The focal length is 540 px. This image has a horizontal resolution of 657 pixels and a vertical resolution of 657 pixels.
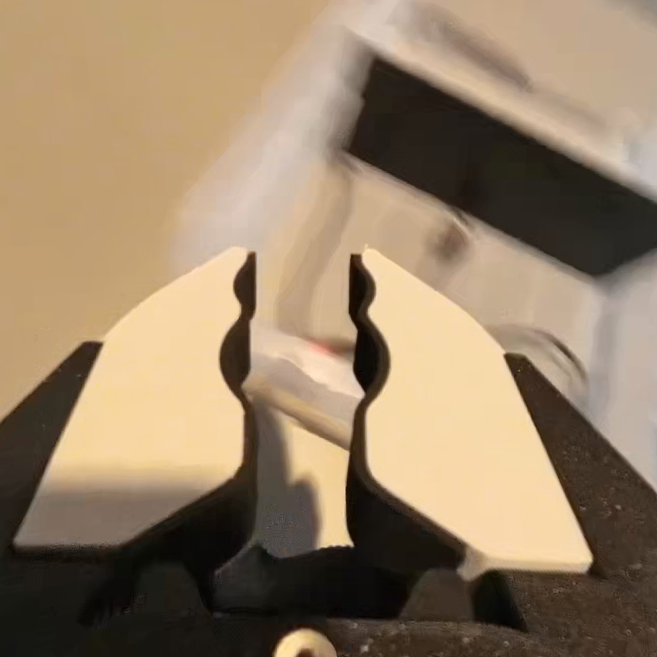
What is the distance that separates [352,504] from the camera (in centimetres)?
7.9

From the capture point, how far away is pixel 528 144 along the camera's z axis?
25.7cm

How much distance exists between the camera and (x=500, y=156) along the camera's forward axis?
10.60 inches

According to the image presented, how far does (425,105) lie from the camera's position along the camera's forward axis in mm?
260

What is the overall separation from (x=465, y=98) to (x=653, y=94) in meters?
0.178

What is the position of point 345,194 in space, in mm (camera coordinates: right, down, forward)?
(9, -81, 310)

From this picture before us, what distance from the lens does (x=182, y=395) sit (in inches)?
3.31

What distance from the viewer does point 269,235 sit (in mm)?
288

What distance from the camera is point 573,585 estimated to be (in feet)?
0.215

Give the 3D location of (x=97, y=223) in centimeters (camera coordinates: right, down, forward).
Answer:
(-12.1, -5.7, 27.0)

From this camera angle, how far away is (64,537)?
0.065 meters

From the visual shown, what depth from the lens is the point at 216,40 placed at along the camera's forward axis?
0.333 meters

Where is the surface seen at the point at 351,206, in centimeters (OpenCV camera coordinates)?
(1.2, -7.4, 30.8)
